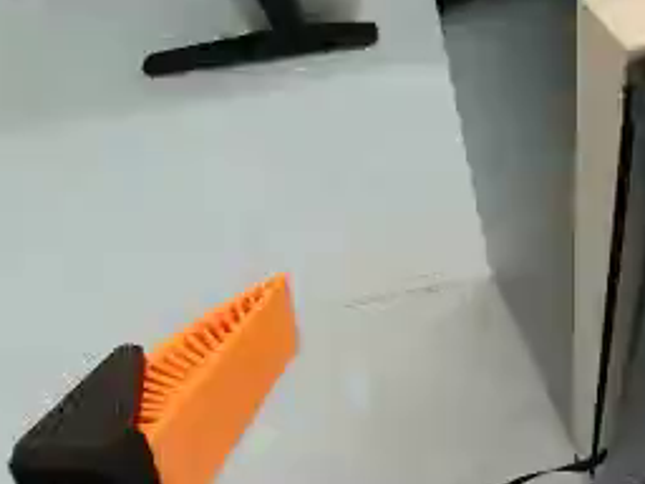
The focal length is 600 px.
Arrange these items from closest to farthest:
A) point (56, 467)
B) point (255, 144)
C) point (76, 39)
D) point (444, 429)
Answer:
1. point (56, 467)
2. point (444, 429)
3. point (255, 144)
4. point (76, 39)

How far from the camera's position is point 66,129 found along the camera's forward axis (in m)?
1.64

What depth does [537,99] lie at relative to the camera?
39.0 centimetres

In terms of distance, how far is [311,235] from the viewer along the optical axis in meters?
1.24

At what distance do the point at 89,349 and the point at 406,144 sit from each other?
2.187 ft

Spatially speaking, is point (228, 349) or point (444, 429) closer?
point (228, 349)

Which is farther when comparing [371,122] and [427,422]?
[371,122]

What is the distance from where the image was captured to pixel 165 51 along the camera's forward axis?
5.435 feet

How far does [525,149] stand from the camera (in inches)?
18.39

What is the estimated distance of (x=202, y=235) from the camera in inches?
52.14

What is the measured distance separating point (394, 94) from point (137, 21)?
831 mm

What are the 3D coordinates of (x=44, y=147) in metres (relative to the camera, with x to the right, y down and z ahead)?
(-0.600, -0.227, 1.622)

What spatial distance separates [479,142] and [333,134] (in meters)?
0.77

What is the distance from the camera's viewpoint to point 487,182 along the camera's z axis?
2.278 ft

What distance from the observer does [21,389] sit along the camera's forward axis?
4.115 feet

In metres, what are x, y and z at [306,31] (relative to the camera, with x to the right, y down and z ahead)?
(-0.045, -0.509, 1.505)

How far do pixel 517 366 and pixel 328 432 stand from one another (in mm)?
305

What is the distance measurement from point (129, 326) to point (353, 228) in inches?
16.29

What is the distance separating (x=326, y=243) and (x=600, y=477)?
0.66m

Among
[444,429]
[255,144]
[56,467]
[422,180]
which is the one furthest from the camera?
[255,144]

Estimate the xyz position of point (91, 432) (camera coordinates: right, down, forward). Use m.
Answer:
(-0.041, 0.035, 0.141)

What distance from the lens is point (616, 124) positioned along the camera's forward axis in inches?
10.90
